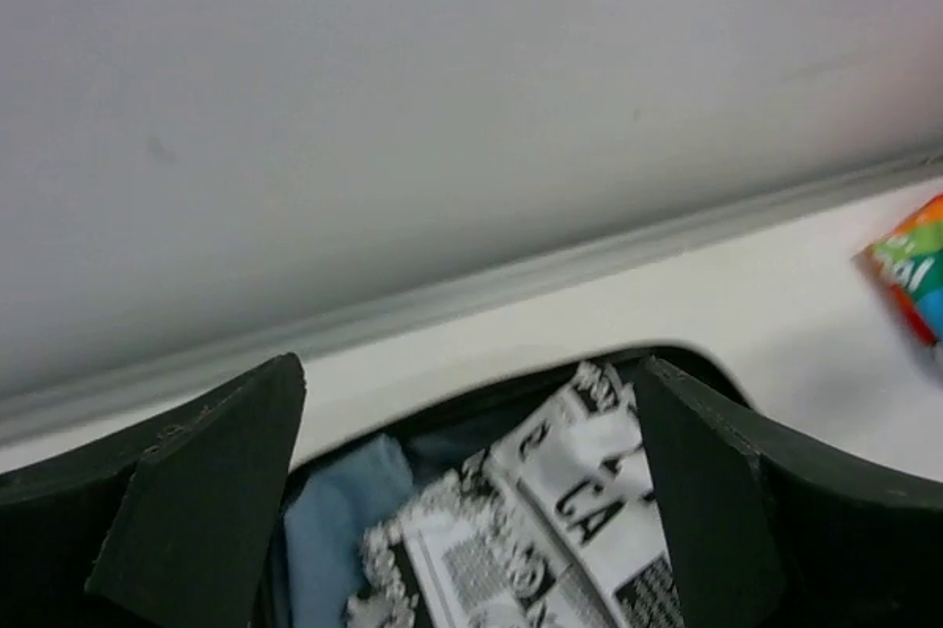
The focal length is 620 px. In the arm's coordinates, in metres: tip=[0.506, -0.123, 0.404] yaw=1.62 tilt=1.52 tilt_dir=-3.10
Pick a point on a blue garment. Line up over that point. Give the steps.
Blue garment: pixel (361, 490)
Where the gripper would land: (474, 609)
Error right in the picture ≈ -0.076 m
Error up in the picture ≈ 0.070 m
Picture right, in the arm's axes = (cos(yaw), sin(yaw)) = (cos(1.62), sin(1.62)) = (-0.049, 0.999)
Picture up, in the arm's axes = (-sin(yaw), cos(yaw)) = (-0.999, -0.049)
Move = error right * picture right + error up * picture up = -0.076 * (-0.049, 0.999) + 0.070 * (-0.999, -0.049) = (-0.066, -0.079) m
Goal = tip + move = (0.506, -0.123) + (-0.066, -0.079) = (0.440, -0.202) m
Distance to move = sqrt((-0.066)^2 + (-0.079)^2) = 0.103 m
Lined up before moving (within 0.02 m)? 0.103 >= 0.02, so no
